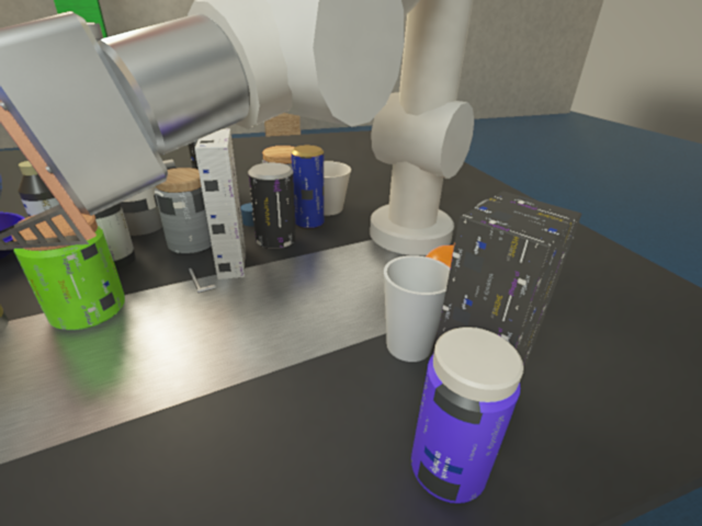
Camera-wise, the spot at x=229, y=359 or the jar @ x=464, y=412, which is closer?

jar @ x=464, y=412

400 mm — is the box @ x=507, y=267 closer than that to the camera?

yes

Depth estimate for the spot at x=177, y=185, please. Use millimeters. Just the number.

553

